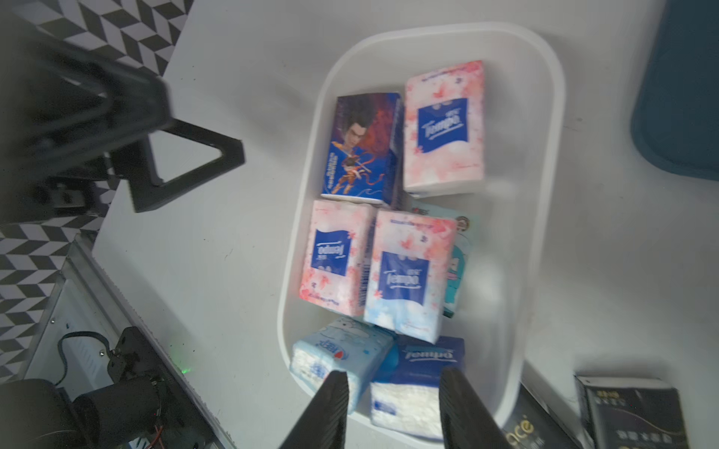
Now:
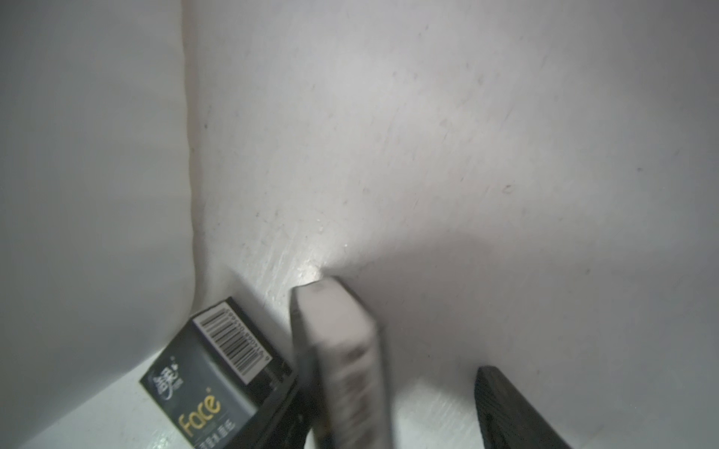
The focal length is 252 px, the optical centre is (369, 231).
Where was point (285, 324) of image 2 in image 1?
[549, 381]
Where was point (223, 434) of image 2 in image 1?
[529, 444]
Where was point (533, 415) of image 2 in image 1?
on the gripper
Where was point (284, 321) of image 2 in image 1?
[548, 379]
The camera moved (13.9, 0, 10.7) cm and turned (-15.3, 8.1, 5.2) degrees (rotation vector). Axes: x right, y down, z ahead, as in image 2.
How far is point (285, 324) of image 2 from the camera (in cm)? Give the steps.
Same point in image 1: (549, 381)
Lens distortion: small, but non-square pixels can throw off triangulation
Depth by eye ≈ 10.4 cm
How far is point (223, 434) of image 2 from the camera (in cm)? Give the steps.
Same point in image 1: (529, 444)
Lens distortion: small, but non-square pixels can throw off triangulation
Depth by eye ≈ 9.2 cm
